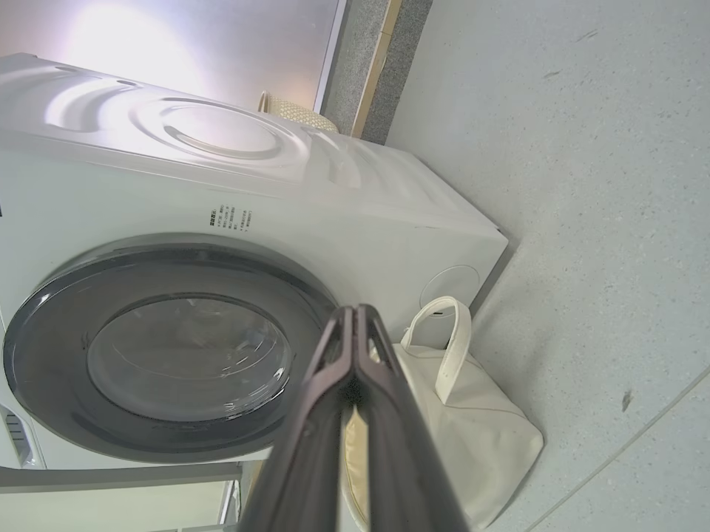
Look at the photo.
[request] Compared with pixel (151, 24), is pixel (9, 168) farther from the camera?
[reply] no
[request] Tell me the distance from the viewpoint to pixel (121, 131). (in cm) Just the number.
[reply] 48.0
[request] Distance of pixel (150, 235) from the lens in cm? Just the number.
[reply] 43.4
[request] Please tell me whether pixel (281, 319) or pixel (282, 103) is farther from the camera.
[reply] pixel (282, 103)
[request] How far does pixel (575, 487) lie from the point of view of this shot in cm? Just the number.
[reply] 43.7
